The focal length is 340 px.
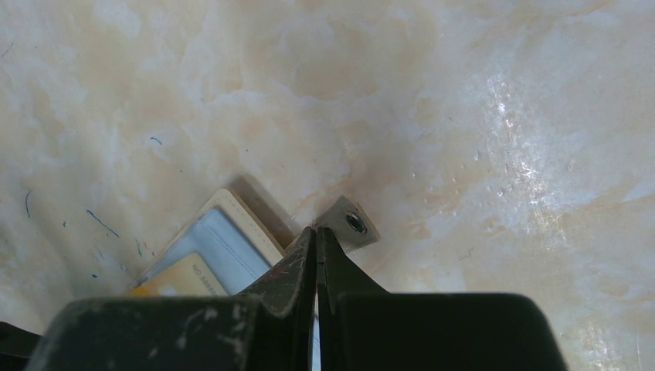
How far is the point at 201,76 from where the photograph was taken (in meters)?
0.147

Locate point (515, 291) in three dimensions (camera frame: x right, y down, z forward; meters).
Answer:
(0.078, 0.043, 0.137)

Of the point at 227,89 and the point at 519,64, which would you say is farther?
the point at 227,89

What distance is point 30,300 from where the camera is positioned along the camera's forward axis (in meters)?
0.225

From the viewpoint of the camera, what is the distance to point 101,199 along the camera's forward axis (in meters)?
0.182

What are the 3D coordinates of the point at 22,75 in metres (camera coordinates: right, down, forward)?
(-0.160, -0.059, 0.173)

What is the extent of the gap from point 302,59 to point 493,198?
9.3 centimetres

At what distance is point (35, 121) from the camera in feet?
0.588

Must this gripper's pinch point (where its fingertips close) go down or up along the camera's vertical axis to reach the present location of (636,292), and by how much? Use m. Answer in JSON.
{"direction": "down", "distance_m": 0.019}

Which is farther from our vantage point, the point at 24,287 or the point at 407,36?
the point at 24,287

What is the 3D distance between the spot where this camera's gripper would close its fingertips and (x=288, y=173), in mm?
30

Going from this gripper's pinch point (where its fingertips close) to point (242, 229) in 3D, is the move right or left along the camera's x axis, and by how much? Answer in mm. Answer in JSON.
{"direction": "left", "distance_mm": 36}

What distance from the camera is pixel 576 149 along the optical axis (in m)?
0.117

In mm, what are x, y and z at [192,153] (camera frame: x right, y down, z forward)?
(-64, -16, 159)

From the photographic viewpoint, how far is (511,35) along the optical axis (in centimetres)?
11.3

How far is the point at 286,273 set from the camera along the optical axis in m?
0.092

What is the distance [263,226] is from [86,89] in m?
0.113

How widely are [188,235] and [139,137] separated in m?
0.054

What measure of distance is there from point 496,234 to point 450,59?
0.070m

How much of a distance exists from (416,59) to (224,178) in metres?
0.099

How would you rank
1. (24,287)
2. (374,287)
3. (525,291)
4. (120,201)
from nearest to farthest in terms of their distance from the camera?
(374,287), (525,291), (120,201), (24,287)

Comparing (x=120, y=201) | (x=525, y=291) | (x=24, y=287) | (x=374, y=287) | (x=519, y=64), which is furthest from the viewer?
(x=24, y=287)

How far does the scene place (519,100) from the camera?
0.386 feet

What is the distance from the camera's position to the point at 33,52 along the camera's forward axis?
0.167m

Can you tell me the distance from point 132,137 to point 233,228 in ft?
0.230

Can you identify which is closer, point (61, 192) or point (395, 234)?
point (395, 234)

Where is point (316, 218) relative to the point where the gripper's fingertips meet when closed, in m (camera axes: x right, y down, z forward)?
(-0.001, -0.007, 0.002)
